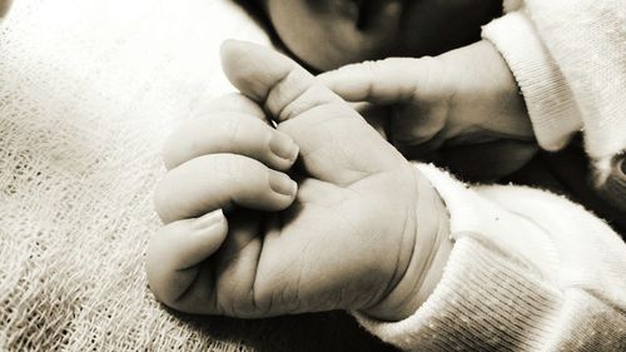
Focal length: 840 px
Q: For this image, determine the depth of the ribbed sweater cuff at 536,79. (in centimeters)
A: 25.7 cm
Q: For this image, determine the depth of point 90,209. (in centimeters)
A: 21.2 cm
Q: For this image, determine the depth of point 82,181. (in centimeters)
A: 21.4 cm
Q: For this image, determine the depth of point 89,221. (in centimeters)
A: 21.0 cm
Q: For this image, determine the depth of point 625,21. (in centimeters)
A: 24.7 cm
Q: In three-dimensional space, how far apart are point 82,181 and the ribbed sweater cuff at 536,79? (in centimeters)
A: 13.8 cm
